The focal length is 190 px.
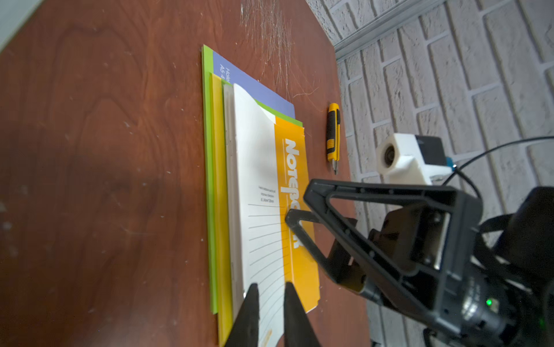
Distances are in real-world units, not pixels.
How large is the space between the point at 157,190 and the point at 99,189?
3.0 cm

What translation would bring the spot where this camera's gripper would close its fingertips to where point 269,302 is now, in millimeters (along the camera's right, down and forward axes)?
(-3, 46, 68)

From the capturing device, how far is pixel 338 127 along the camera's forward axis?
15.79 inches

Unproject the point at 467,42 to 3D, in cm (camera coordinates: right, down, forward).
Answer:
(41.8, -27.3, 41.6)

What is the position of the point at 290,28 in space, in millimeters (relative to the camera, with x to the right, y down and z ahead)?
(32, -248, 341)

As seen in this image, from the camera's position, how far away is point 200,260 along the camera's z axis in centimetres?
14.8

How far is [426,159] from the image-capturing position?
0.167 metres

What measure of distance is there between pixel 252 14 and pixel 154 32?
0.159m

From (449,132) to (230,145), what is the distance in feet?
1.581

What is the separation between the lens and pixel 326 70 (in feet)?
1.520

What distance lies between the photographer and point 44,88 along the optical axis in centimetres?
9.9

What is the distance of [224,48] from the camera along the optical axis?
0.205 metres

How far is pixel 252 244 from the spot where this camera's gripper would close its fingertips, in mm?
68

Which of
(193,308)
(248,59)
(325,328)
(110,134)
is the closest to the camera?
(110,134)

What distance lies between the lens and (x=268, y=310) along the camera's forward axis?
0.160 m

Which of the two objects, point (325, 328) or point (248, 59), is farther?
point (325, 328)

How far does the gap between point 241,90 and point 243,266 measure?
14.4 cm

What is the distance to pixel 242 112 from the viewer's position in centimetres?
17.6

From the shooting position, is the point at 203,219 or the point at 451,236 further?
the point at 203,219

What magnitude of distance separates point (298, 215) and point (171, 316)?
13.2 cm

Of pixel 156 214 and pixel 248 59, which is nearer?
pixel 156 214

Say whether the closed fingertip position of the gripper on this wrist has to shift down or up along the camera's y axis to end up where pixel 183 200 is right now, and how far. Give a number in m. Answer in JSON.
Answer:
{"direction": "up", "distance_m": 0.035}

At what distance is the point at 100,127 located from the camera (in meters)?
0.114

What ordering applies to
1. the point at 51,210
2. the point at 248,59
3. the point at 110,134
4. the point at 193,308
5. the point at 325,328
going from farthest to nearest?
the point at 325,328
the point at 248,59
the point at 193,308
the point at 110,134
the point at 51,210

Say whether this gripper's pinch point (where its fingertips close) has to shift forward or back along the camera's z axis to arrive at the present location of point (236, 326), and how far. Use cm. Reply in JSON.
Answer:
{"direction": "back", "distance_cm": 2.8}

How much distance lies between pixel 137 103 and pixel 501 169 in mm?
559

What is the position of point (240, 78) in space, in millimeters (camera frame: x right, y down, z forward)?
(-34, -101, 209)
